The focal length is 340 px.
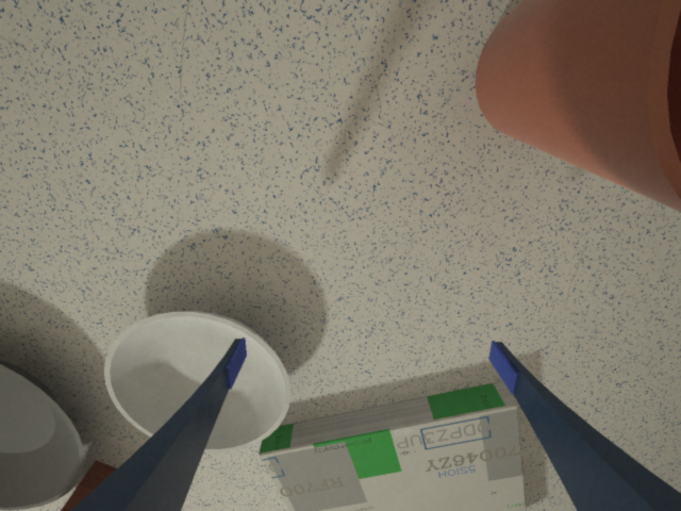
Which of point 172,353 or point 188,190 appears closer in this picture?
point 188,190

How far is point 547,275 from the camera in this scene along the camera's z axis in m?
0.191

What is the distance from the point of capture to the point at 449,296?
19.6cm

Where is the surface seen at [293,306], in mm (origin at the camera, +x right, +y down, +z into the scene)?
(-28, 30, 198)

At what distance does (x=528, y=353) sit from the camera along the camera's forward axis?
0.213m

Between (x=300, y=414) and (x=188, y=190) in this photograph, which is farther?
(x=300, y=414)

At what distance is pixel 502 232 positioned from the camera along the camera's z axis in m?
0.181

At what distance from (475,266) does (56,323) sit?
247 millimetres

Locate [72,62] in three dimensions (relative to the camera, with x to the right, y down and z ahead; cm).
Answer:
(-11.8, -8.5, 14.9)

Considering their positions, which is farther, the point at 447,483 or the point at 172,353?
the point at 447,483

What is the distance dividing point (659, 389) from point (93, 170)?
36.3 centimetres

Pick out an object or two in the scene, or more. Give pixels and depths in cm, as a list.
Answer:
- cup (592, 87): 7.1 cm
- bowl (181, 363): 20.9 cm
- box (404, 456): 21.9 cm

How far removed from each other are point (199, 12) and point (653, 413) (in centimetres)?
35.8

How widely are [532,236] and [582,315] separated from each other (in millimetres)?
65

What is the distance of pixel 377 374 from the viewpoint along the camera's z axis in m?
0.219

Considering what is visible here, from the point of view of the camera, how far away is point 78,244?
0.599ft

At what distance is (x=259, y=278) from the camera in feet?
0.627

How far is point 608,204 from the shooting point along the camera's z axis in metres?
0.175
